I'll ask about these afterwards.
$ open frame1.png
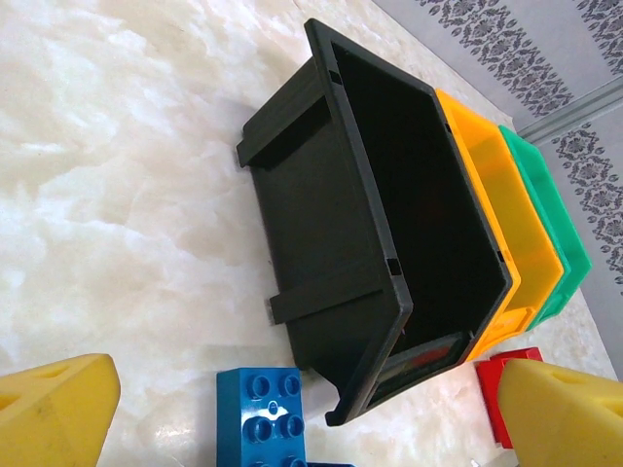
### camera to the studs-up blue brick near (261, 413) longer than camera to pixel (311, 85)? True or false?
false

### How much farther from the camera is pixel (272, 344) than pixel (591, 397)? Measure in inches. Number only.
4.8

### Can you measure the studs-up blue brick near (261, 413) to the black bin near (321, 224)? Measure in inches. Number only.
3.4

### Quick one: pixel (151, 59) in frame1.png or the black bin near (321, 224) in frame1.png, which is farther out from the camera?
pixel (151, 59) in frame1.png

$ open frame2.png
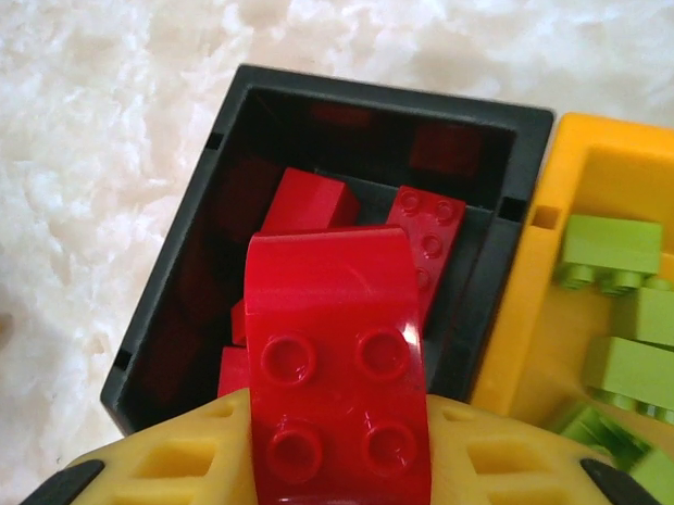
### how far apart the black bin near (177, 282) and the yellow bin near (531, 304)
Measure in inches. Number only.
4.9

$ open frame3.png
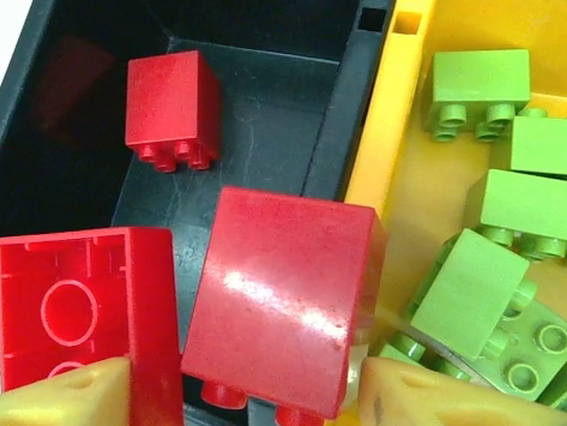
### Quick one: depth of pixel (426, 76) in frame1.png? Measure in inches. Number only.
20.1

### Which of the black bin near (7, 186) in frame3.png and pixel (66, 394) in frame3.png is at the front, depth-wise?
pixel (66, 394) in frame3.png

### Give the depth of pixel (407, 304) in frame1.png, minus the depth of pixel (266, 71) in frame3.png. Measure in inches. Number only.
-2.8

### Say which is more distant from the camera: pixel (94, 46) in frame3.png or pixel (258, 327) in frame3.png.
pixel (94, 46) in frame3.png

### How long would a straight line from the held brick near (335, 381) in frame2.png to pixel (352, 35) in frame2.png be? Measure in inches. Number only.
9.3

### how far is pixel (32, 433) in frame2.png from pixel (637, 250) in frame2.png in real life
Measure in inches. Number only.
13.0

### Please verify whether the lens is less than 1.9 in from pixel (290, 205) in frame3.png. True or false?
false

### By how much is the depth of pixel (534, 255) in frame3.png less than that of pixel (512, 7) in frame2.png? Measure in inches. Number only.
2.5

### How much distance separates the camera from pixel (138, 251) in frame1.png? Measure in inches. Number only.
6.5

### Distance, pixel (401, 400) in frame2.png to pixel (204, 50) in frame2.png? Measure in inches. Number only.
11.2

